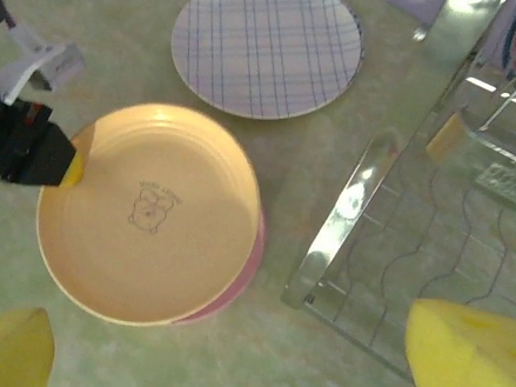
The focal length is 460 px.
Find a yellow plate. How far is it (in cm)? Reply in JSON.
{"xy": [151, 238], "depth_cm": 42.3}
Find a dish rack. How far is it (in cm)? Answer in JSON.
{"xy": [464, 206], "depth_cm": 52.3}
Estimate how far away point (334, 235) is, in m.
0.336
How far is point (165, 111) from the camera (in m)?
0.437
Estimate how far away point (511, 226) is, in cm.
51.0
